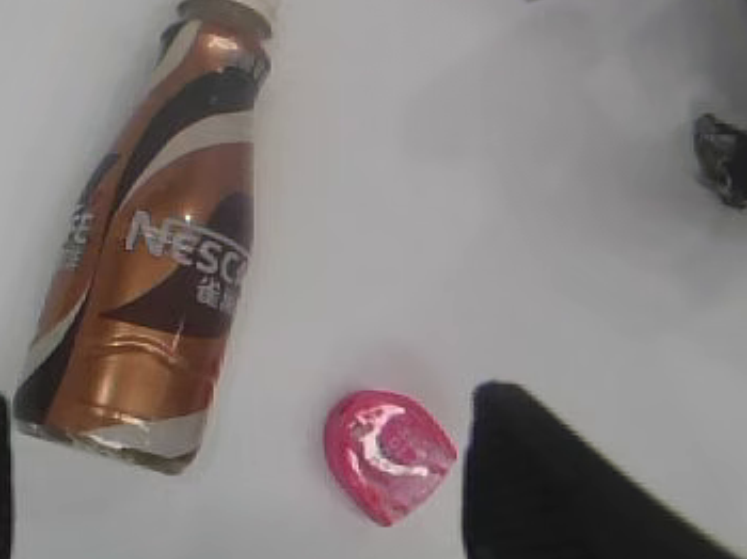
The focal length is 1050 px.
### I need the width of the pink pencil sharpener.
approx. 42 mm

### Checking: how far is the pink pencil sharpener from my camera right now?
approx. 346 mm

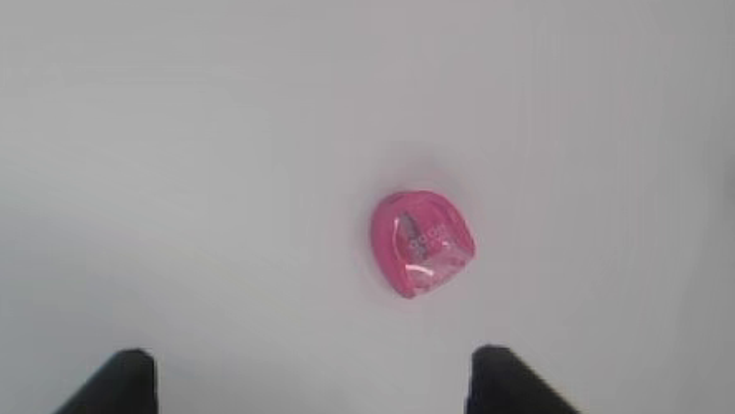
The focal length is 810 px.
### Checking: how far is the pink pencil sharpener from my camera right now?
approx. 323 mm

